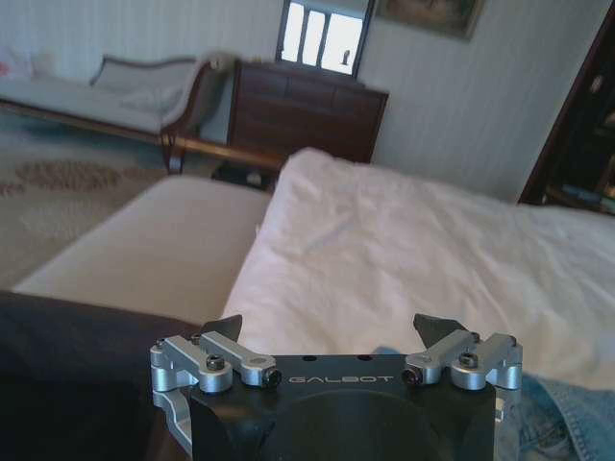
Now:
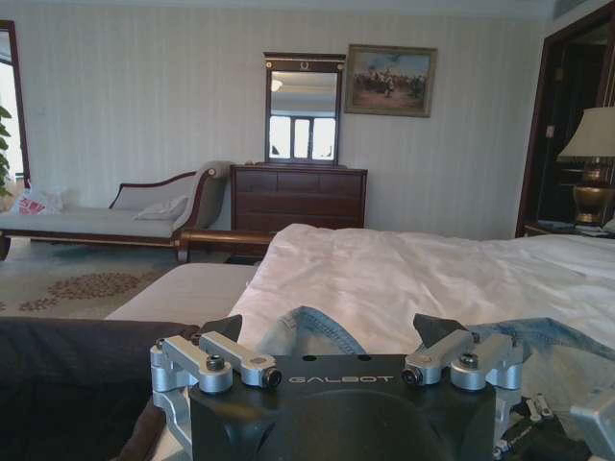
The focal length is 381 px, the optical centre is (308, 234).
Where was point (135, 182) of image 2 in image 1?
[120, 59]
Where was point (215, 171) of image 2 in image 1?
[218, 65]
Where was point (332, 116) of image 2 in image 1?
[361, 18]
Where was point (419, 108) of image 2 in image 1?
[461, 27]
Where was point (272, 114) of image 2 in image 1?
[291, 2]
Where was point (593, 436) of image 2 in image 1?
out of view
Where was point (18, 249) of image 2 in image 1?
out of view
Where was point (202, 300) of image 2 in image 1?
[197, 232]
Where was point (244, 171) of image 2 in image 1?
[251, 70]
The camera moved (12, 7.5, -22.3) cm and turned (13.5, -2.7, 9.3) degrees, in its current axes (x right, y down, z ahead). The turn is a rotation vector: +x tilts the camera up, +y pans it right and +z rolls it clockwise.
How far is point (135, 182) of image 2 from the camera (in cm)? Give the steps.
In image 1: (120, 59)
Lens distortion: small
With the camera's turn undone = (120, 59) rotated by (-13.5, 2.7, -9.3) degrees = (137, 189)
Disparity in y = 189 − 182 = 7 px, too small to triangulate
Depth ≈ 372.5 cm
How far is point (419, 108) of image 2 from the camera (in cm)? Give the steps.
In image 1: (461, 27)
Lens distortion: small
With the camera's turn undone = (461, 27) rotated by (-13.5, 2.7, -9.3) degrees = (440, 108)
Disparity in x = 440 − 419 = 21 px
Pixels from centre = 440 − 308 = 132 px
Depth = (focal length × move right − pixels from centre × move ahead) ÷ disparity = (381 × 12 − 132 × (-22.3)) ÷ 21 = (4572 − (-2943.6)) ÷ 21 = 7515.6 ÷ 21 = 357.9 cm
